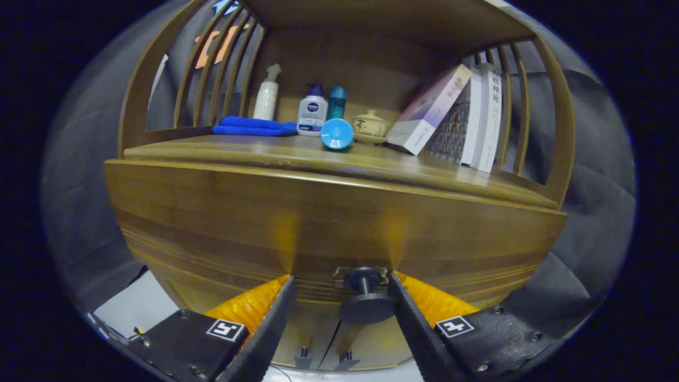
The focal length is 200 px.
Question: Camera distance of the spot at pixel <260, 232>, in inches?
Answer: Approx. 4.8 in.

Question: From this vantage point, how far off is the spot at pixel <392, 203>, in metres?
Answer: Approx. 0.116 m.

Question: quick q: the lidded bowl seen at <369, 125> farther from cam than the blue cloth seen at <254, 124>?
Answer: Yes.

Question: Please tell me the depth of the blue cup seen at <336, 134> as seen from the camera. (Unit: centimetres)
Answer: Approx. 18.1 cm.

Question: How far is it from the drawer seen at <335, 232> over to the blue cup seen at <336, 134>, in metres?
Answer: Approx. 0.108 m.

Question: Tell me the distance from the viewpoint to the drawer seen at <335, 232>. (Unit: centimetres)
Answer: Approx. 12.2 cm.

